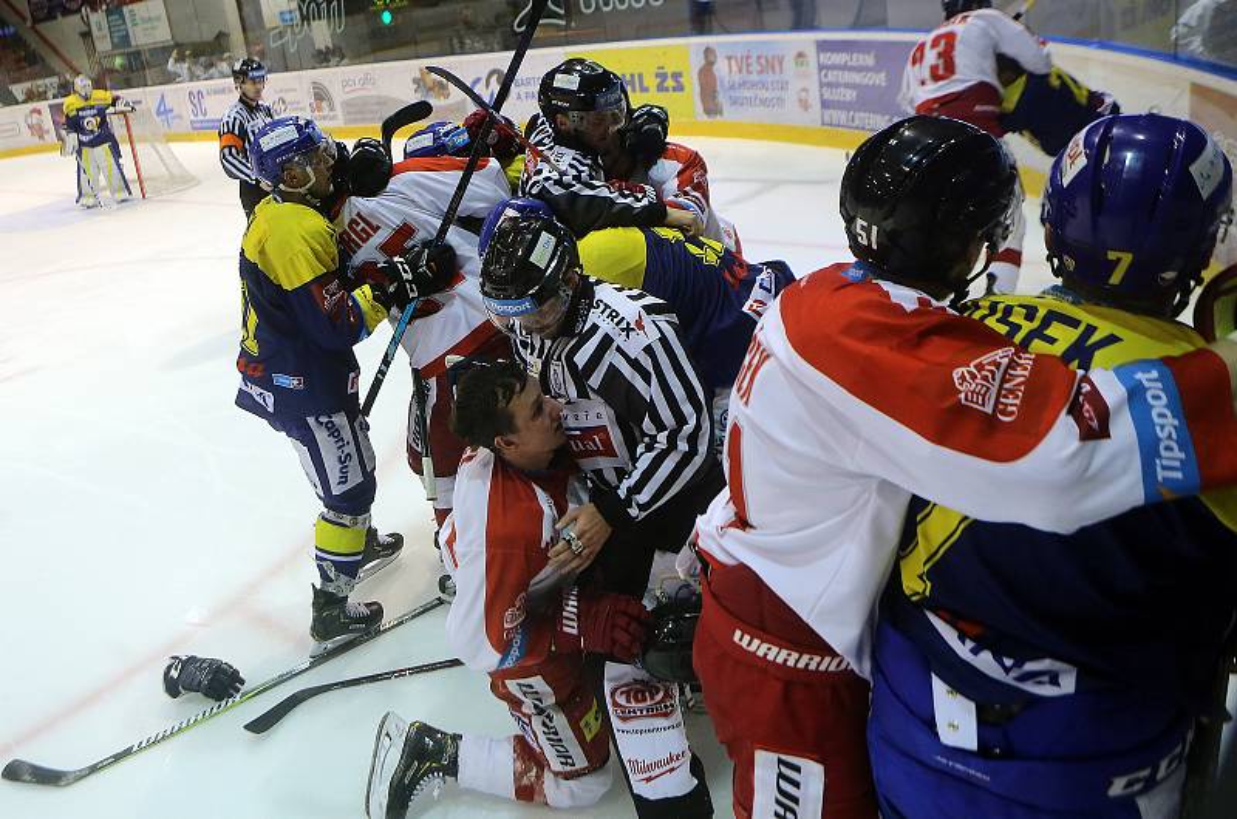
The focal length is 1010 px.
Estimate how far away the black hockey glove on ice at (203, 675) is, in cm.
278.7
